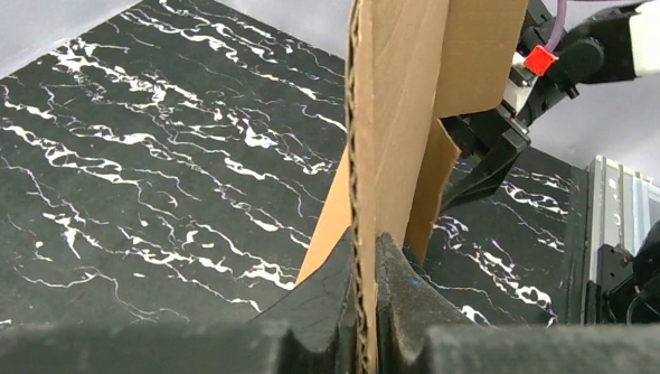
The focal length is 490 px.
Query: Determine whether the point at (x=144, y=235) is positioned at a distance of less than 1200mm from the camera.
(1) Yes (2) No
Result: 1
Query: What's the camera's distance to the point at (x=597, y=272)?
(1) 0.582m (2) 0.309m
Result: 1
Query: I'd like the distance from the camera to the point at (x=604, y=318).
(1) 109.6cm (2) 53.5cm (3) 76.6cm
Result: 2
